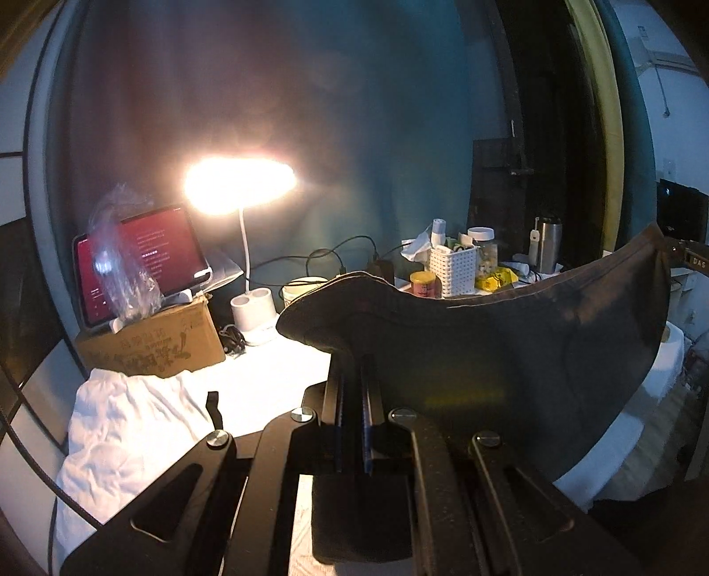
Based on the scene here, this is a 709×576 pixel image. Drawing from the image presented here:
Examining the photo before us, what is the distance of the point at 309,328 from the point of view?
11.9 centimetres

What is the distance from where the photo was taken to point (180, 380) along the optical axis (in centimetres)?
32.8

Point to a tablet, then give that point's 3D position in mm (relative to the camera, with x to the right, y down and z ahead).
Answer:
(142, 262), at (-342, -48, 344)

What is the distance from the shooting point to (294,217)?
51.5 centimetres

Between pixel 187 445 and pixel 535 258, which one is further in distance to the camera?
pixel 535 258

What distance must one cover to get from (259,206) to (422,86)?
1.339 ft

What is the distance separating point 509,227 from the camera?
30.35 inches

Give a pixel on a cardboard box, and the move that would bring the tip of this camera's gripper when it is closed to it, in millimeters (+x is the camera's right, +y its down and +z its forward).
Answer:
(155,341), offset (-316, 45, 217)

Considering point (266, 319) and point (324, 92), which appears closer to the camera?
point (324, 92)

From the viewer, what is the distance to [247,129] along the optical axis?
1.315 ft

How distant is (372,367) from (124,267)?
0.42 m

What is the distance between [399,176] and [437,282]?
0.24m

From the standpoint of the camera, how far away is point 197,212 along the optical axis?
43.0 cm

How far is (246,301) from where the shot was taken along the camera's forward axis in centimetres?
52.7

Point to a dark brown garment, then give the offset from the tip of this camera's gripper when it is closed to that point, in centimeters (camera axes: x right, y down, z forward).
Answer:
[510, 355], offset (8.2, -0.2, -0.9)

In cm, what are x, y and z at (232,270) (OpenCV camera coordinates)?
(-20.8, -3.6, 43.8)

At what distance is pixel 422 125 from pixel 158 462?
0.70 metres

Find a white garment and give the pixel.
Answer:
[129, 426]

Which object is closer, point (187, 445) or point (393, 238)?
point (187, 445)

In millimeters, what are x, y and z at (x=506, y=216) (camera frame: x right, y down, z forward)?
(501, -244, 760)

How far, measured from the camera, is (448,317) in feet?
0.39

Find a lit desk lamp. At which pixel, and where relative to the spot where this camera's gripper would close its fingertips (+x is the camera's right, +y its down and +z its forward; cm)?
[242,186], offset (-16.5, -19.2, 23.0)
